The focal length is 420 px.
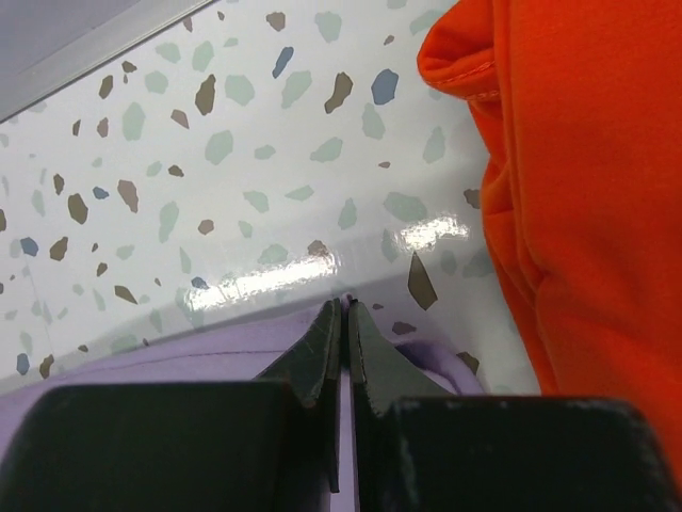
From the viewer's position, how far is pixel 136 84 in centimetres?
23.1

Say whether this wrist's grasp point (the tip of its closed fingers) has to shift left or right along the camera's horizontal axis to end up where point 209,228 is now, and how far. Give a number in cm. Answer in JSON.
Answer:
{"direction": "left", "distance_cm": 7.4}

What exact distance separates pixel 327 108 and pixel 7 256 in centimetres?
23.9

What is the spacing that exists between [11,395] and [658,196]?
37.5 centimetres

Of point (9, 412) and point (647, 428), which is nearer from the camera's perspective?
point (647, 428)

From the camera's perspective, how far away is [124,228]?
0.244m

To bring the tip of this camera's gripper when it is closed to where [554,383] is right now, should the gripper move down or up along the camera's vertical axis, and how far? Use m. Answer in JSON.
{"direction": "down", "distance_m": 0.026}

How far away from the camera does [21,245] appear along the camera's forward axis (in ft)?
0.885

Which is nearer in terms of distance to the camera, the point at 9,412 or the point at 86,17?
the point at 86,17

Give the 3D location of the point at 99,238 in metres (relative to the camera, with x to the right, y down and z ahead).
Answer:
(-0.150, -0.015, 0.250)

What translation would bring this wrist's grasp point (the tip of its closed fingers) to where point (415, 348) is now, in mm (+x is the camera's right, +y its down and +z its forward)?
(32, 23, 50)

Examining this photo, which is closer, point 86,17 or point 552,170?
point 552,170

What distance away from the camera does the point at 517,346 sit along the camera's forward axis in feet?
0.608

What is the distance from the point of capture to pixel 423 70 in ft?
0.391

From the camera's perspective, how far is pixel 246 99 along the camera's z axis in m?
0.212

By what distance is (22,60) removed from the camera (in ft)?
0.815

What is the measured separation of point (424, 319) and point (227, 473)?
0.172m

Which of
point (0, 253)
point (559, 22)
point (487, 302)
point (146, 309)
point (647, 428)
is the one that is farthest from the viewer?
point (0, 253)

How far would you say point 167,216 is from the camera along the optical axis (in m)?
0.234

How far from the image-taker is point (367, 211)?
20.0 centimetres

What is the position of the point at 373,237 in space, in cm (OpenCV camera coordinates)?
(1.1, -1.2, 20.0)

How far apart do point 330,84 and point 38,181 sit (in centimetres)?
19.9

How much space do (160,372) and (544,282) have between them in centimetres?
21.6

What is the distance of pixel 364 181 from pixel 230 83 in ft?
0.290

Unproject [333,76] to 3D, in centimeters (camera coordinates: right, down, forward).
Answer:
(-0.8, -8.8, 19.8)

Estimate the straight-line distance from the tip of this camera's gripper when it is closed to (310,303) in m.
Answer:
0.066

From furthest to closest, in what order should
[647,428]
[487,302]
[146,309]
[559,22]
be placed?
[146,309]
[487,302]
[559,22]
[647,428]
